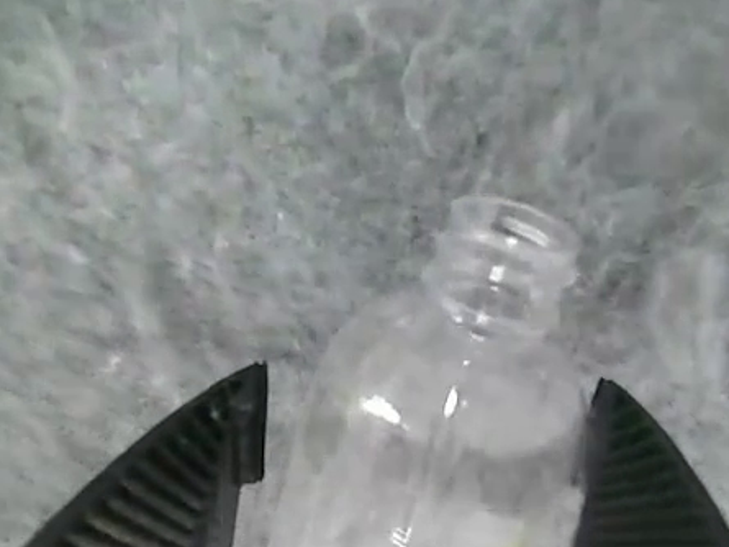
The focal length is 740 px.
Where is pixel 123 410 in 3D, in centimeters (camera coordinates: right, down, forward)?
(-4.7, 2.6, 14.2)

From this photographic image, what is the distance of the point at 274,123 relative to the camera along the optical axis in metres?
0.12

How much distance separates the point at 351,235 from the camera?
126 mm

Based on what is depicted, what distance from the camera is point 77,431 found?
145 mm

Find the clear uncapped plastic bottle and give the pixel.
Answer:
[446, 439]

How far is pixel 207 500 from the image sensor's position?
10.0 cm

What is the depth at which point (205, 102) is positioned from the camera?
0.12m

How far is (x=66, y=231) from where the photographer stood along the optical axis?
12.7 cm

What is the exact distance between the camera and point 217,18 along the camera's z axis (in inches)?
4.43

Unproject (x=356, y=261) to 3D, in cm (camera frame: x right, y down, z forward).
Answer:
(-0.1, -0.2, 12.8)

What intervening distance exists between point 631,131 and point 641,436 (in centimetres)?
4.7

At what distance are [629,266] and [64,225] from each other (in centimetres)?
9.7

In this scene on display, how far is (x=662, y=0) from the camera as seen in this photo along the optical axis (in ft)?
0.36

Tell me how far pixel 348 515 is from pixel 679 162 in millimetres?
85

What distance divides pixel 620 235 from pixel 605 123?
20mm
